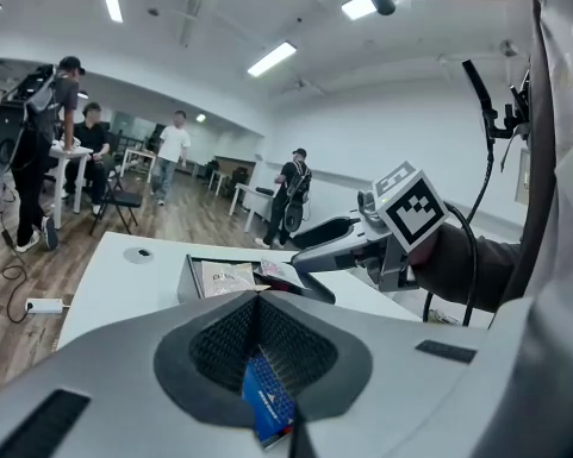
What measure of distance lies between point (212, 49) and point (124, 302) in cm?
454.7

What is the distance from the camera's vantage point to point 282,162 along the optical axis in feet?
12.771

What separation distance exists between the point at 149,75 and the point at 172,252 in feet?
14.303

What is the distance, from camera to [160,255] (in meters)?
0.352

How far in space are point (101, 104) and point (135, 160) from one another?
2.064m

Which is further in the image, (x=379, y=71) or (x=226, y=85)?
(x=226, y=85)

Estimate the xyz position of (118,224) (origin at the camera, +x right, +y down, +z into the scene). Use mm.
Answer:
(-1832, 9, 1481)

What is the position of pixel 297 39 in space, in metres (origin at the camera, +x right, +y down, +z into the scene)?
(0.305, -2.894, 1.921)

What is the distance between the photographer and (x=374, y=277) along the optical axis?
0.239m

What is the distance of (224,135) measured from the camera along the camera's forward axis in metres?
5.108

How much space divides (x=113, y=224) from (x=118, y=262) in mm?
1937

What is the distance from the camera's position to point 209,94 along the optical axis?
3077 mm

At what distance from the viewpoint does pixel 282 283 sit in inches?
12.47

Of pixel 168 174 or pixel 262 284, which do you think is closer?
pixel 262 284

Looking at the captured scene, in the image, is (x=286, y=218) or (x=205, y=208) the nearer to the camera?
(x=286, y=218)

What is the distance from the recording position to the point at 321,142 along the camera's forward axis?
312.7cm

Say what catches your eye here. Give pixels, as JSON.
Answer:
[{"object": "small blue packet", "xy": [268, 402]}]

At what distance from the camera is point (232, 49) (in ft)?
7.804
